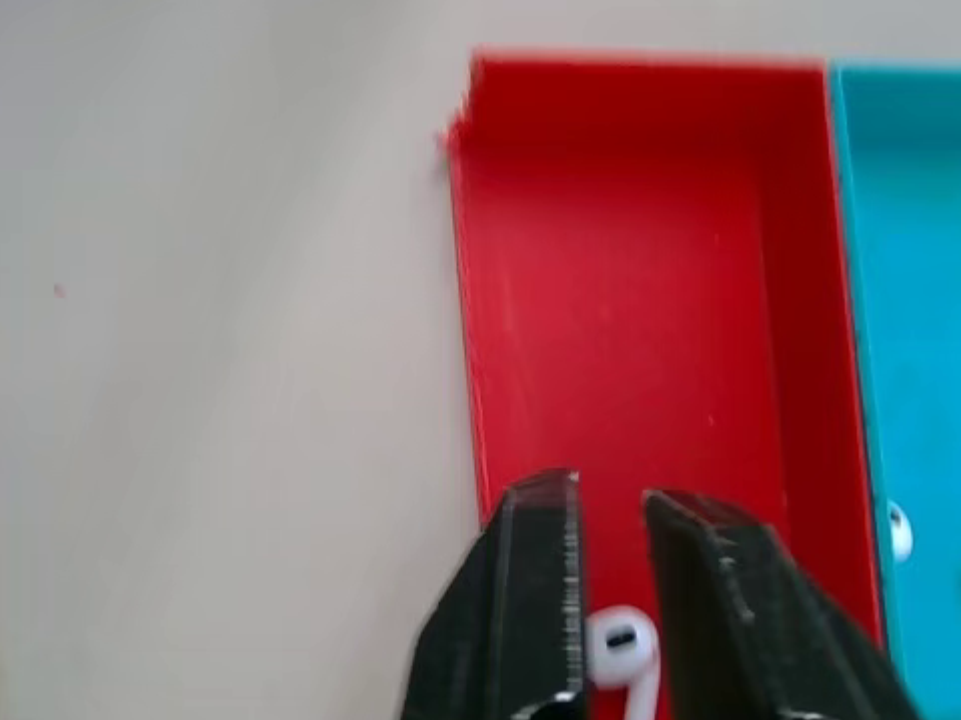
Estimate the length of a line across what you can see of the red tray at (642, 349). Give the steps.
Actual size ≈ 7.7 cm
Opposite edges: (469, 365), (852, 331)
Size in the image = √((852 - 469)² + (365 - 331)²) = 385 px
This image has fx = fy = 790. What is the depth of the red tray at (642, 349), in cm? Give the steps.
Distance = focal length × actual size / size in the image = 790 × 7.7 / 385 = 15.8 cm
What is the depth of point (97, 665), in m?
0.150
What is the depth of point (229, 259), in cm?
16.1
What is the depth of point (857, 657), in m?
0.066
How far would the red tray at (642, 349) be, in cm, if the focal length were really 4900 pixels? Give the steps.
Distance = focal length × actual size / size in the image = 4900 × 7.7 / 385 = 98.0 cm
